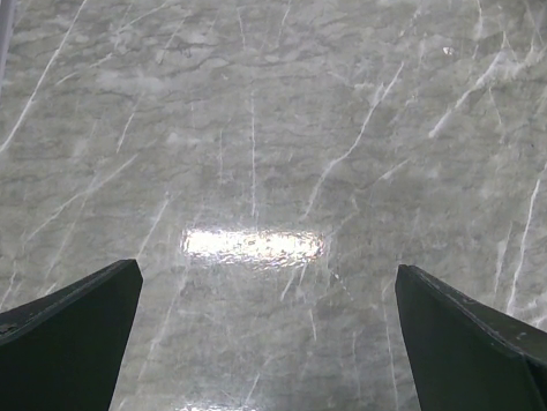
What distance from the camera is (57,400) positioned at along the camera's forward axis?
9.8 centimetres

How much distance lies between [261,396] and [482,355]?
22.4cm

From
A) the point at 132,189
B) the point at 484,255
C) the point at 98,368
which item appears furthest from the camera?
the point at 132,189

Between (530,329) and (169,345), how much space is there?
244mm

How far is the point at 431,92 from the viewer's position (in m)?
0.32

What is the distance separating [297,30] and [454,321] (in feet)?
0.92

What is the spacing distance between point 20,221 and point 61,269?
0.05 m

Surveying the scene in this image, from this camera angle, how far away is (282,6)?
1.103ft

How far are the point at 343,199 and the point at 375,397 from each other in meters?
0.13

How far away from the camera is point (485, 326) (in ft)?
0.30

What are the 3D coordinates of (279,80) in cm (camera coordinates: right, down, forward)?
(0.5, -8.9, 32.5)

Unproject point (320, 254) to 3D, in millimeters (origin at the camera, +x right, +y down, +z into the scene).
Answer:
(31, 33, 298)

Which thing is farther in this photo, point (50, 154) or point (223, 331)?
point (50, 154)

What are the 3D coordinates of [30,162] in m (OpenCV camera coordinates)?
(-0.172, -0.031, 0.324)

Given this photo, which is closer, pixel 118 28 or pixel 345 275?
pixel 345 275

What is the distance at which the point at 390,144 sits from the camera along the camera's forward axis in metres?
0.31

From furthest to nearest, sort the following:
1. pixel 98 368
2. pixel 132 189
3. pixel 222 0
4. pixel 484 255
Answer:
pixel 222 0 > pixel 132 189 > pixel 484 255 > pixel 98 368

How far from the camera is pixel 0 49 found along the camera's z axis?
0.34m

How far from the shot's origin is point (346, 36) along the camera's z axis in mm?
328

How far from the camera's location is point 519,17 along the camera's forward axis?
0.32 m

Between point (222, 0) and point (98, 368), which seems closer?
point (98, 368)

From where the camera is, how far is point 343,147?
12.28 inches

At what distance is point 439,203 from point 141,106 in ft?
0.72
